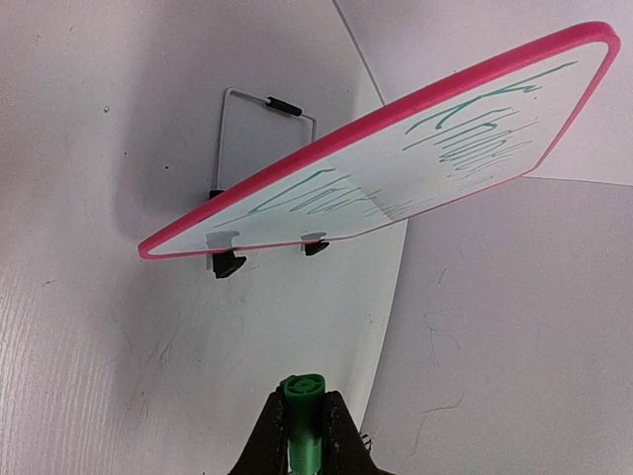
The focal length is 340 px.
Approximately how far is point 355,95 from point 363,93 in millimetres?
39

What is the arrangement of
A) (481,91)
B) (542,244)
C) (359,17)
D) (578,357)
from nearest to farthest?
1. (481,91)
2. (359,17)
3. (578,357)
4. (542,244)

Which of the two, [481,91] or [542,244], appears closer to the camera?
[481,91]

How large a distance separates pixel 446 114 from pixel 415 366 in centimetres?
77.2

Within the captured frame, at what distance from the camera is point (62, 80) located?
15.8 cm

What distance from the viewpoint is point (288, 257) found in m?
0.399

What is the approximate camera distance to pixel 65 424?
16.6 centimetres

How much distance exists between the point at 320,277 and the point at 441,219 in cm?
54.6

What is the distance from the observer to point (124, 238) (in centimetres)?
21.4

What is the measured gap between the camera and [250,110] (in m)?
0.318

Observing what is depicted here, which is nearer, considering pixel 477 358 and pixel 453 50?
pixel 453 50

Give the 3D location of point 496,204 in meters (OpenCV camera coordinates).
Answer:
(0.520, -0.075, 0.832)

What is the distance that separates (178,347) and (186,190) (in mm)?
133

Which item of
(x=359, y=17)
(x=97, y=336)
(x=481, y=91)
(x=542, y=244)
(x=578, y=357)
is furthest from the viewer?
(x=542, y=244)

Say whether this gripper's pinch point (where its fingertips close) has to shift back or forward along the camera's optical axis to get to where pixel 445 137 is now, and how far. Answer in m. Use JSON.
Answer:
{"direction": "forward", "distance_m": 0.048}

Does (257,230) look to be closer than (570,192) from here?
Yes

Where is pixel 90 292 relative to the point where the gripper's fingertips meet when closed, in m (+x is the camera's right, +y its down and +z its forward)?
(-0.146, -0.011, 0.098)

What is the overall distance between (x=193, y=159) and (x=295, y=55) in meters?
0.209

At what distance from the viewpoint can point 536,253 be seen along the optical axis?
73.1 cm

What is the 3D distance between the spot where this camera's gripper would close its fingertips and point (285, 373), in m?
0.347

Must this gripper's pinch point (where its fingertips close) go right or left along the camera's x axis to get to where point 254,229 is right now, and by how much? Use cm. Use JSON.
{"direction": "left", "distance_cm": 3.7}

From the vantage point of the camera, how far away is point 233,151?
0.305 metres

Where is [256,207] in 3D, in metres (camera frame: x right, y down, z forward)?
(-0.026, -0.012, 0.172)

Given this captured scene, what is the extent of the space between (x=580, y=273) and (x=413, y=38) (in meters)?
0.689

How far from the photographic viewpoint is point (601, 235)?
0.658 metres

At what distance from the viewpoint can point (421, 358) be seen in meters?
0.756

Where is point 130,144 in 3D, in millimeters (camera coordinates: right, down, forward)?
(-126, -61, 211)
